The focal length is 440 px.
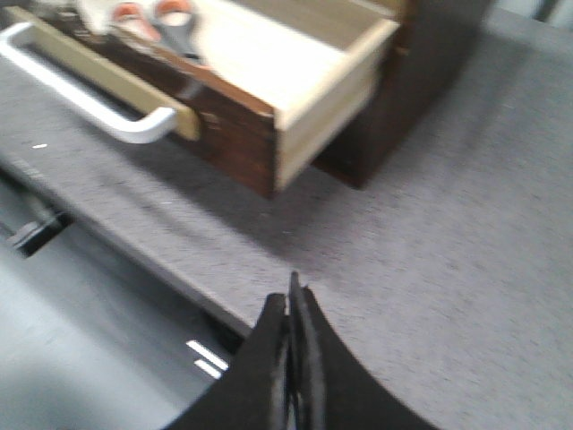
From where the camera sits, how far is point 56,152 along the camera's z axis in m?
0.464

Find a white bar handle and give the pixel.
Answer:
(81, 90)

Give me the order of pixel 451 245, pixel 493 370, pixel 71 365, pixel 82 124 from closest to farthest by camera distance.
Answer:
1. pixel 493 370
2. pixel 451 245
3. pixel 82 124
4. pixel 71 365

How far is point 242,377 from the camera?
7.5 cm

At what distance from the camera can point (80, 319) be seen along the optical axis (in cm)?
122.4

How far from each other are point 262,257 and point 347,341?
0.103m

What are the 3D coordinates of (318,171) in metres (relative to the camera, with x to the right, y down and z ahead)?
(0.036, -0.035, 0.459)

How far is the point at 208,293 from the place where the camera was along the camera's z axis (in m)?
0.375

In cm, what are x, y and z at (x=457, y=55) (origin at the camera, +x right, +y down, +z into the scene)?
(18.9, -16.2, 48.3)

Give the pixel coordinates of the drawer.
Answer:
(269, 134)

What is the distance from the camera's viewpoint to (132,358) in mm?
1165

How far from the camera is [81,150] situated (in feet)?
1.534

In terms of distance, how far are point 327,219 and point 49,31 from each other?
271mm

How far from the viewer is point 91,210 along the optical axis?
423 mm

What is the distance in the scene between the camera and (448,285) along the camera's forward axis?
1.263 ft

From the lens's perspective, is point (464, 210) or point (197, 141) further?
point (464, 210)

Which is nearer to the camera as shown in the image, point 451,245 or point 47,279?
point 451,245

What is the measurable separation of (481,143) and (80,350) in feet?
3.652

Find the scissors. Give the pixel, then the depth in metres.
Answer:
(166, 30), 0.373 metres
